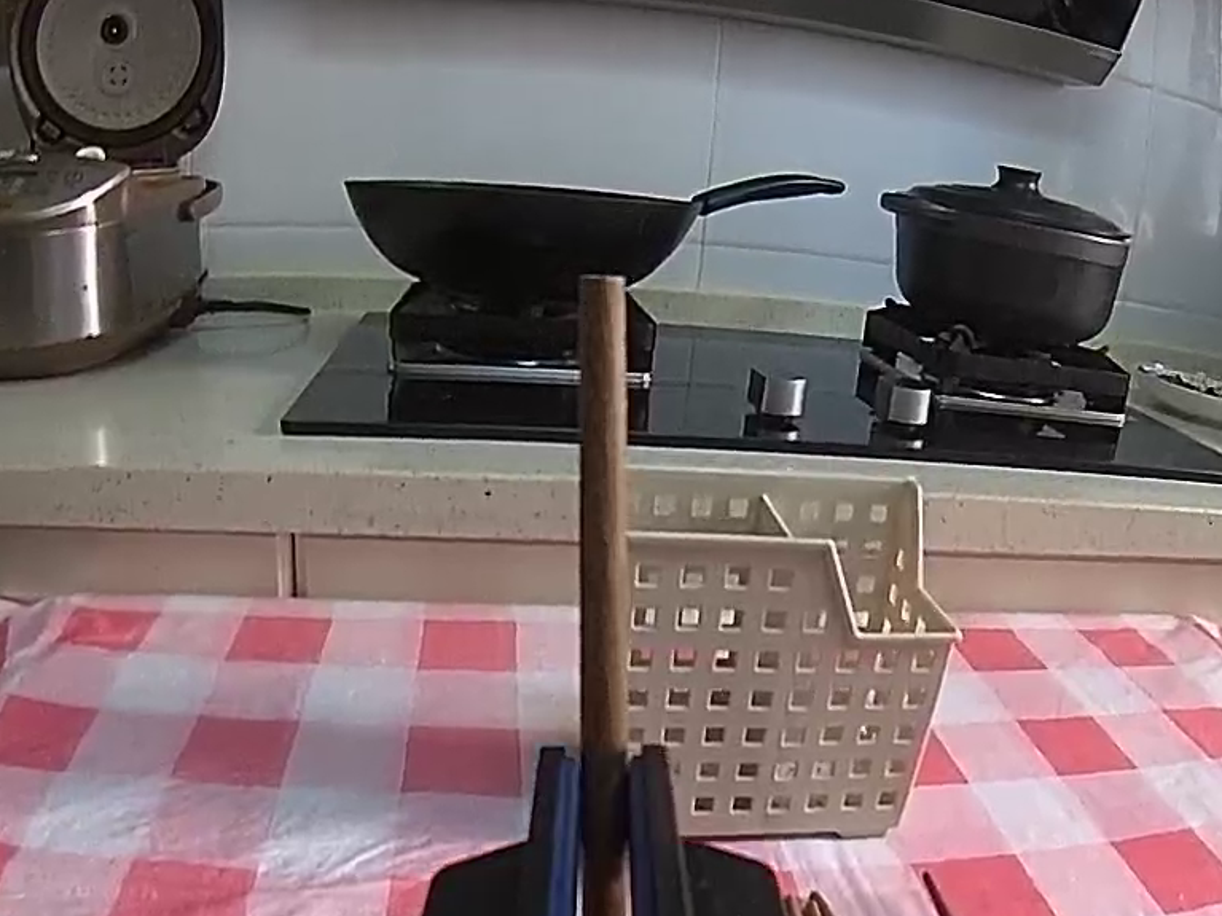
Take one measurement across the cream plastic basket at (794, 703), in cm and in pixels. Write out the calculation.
Physical size ≈ 15.7 cm
Edges: (790, 838), (794, 490)
Size in the image = √((794 − 790)² + (838 − 490)²) = 348 px
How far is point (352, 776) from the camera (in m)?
0.448
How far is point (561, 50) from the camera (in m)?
1.020
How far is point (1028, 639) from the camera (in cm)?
63.1
